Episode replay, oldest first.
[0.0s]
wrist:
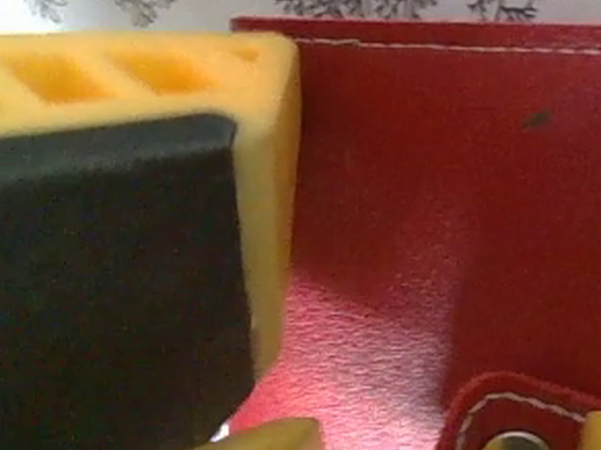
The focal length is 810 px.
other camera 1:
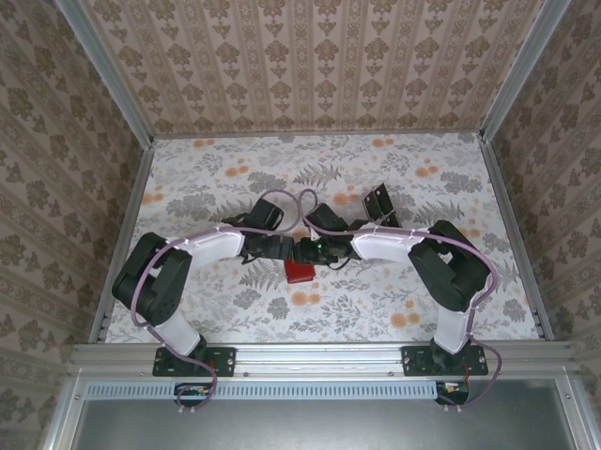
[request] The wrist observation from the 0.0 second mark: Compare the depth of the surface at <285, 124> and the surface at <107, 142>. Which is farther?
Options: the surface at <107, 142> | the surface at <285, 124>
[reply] the surface at <285, 124>
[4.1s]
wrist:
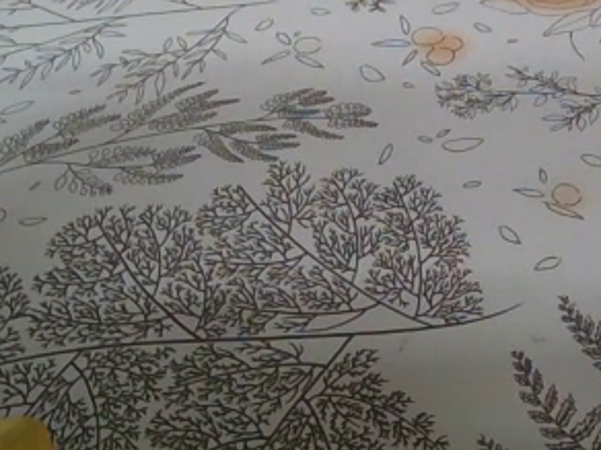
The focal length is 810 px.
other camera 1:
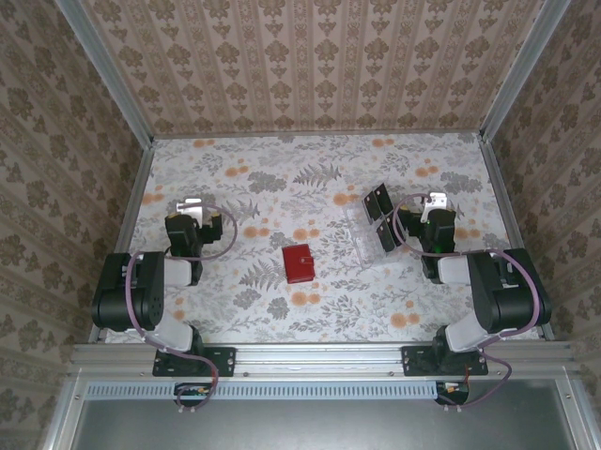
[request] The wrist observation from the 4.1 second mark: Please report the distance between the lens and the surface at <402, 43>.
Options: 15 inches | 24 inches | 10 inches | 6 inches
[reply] 10 inches
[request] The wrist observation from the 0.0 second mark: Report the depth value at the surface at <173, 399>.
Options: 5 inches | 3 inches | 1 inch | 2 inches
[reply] 3 inches
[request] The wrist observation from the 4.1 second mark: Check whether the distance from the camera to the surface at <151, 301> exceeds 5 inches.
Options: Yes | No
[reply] Yes
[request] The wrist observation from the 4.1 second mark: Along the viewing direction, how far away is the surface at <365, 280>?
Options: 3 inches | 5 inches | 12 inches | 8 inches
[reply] 8 inches
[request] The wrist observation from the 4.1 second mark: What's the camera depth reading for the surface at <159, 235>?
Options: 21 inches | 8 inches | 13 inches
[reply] 8 inches
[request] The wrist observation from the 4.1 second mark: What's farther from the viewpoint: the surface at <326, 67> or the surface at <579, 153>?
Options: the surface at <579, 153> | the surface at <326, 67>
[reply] the surface at <326, 67>
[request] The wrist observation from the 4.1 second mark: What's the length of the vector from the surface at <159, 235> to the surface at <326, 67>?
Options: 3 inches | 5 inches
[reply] 3 inches
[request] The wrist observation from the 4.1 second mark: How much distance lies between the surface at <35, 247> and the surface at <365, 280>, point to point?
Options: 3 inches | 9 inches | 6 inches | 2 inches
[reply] 3 inches
